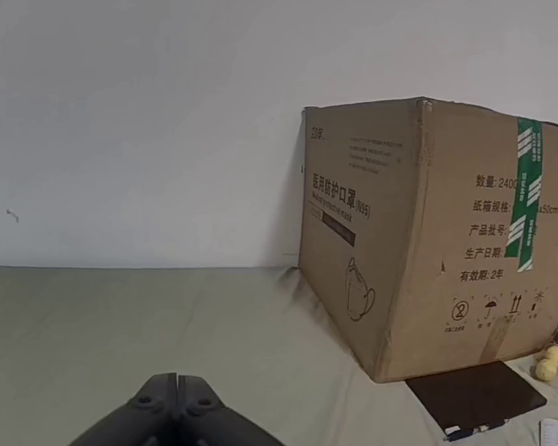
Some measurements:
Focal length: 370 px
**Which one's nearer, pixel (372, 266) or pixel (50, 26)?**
pixel (372, 266)

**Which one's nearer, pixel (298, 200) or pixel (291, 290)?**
pixel (291, 290)

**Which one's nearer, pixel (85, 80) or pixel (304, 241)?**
pixel (85, 80)

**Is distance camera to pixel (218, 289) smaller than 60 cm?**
no

